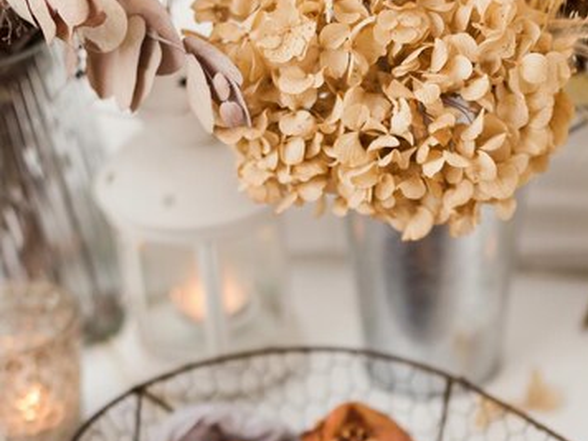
Query: What's the silver metallic vase at (436, 293)'s width, in cm?
Result: 9.6
